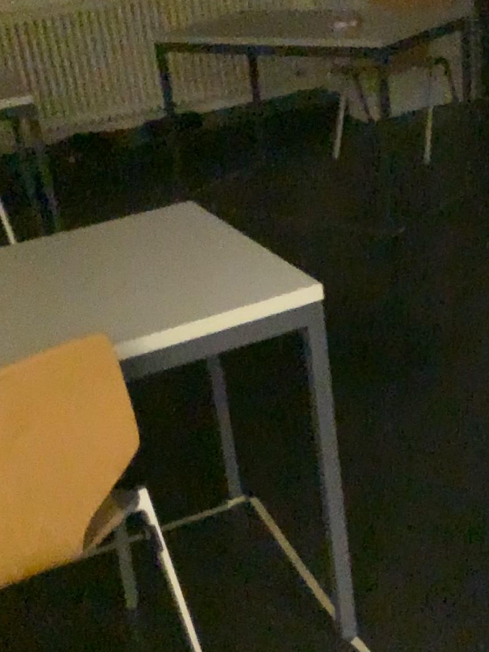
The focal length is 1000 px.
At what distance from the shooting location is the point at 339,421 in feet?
8.58

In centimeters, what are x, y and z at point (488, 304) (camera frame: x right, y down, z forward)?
(77, -7, 313)

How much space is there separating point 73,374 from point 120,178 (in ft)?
12.0

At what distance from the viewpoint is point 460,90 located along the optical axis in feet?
15.4

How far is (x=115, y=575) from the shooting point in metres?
2.17

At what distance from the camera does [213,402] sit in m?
2.44

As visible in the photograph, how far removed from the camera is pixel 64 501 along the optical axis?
4.73 ft

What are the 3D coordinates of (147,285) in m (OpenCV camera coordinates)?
(-0.16, -0.07, 1.67)

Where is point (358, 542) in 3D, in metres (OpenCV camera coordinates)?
(0.25, 0.47, 2.15)

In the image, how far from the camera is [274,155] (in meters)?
4.91

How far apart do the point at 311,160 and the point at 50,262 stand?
3215 mm

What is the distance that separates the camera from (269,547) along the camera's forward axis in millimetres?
2186

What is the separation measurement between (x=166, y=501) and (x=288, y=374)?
0.68 m

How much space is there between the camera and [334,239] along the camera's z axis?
396cm

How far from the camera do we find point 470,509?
7.18ft
